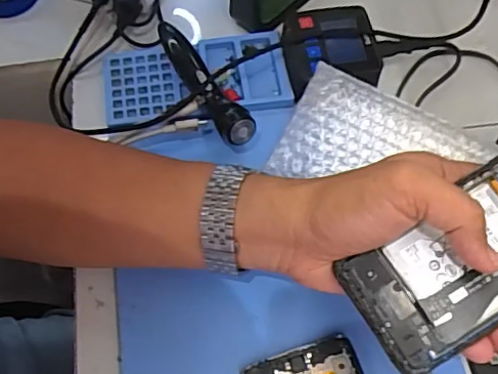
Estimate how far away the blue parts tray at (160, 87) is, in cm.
46.3
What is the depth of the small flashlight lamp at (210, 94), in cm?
44.1
